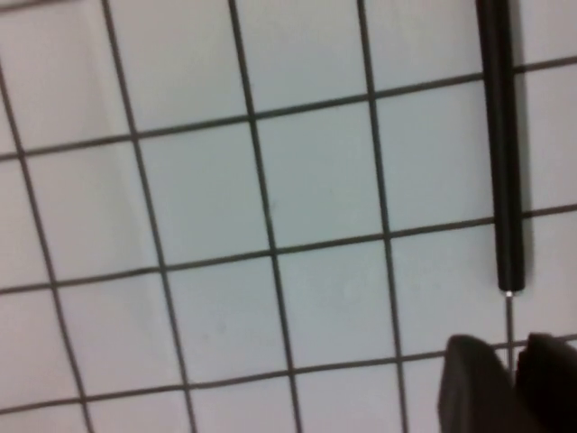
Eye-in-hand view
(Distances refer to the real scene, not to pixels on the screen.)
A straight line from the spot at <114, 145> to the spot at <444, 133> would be 11.1 centimeters long.
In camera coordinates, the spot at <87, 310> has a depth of 20.3 centimeters.
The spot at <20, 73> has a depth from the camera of 18.3 centimeters.
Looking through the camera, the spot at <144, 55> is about 18.0 centimeters away.
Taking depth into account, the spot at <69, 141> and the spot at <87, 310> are 6.2 centimeters apart.
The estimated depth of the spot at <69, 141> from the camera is 18.7 centimeters.
